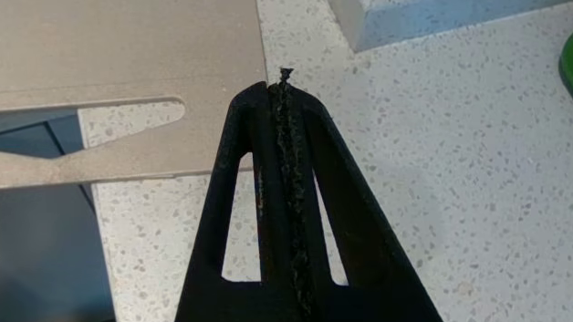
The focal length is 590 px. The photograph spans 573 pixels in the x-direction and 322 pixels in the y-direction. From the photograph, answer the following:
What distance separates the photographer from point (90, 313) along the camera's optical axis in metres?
0.975

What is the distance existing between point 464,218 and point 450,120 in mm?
59

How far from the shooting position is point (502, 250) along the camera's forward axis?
1.048ft

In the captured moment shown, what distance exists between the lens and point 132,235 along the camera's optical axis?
30.4 centimetres

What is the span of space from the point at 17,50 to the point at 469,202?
274mm

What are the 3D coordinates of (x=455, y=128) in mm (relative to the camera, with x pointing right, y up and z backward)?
(95, 19, -348)

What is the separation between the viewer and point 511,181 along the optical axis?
33.7 cm

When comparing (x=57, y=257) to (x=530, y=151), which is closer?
(x=530, y=151)

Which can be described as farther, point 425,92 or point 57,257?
point 57,257

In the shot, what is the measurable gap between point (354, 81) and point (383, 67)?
0.021 metres

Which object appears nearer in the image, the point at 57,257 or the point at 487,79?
the point at 487,79

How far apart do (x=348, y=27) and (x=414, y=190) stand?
105 mm

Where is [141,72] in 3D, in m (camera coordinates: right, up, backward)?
(-0.086, 0.052, -0.339)

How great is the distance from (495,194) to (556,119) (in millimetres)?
66

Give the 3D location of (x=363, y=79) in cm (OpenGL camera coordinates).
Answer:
(4.5, 4.9, -35.5)

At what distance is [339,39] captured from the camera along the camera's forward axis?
0.365 m

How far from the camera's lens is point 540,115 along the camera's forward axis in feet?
1.175

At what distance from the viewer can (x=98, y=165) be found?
314mm

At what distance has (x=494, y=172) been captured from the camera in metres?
0.339

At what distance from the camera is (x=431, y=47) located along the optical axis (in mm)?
370

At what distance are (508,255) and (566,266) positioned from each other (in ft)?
0.095
